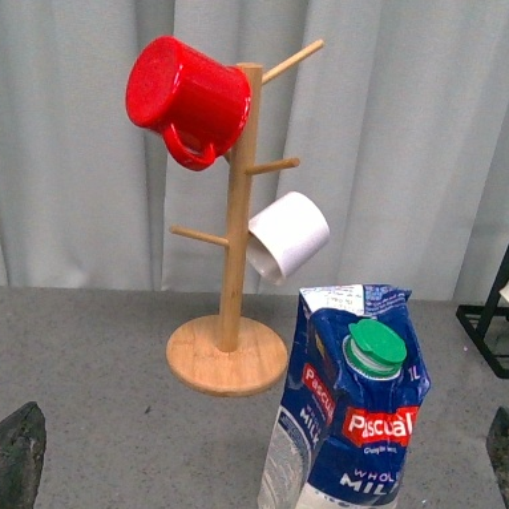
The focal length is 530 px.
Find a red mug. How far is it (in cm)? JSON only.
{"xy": [185, 97], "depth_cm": 37.1}
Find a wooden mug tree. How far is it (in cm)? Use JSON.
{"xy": [223, 354], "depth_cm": 56.3}
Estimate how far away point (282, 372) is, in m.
0.552
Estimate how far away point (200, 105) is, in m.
0.380
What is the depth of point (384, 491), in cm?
28.8
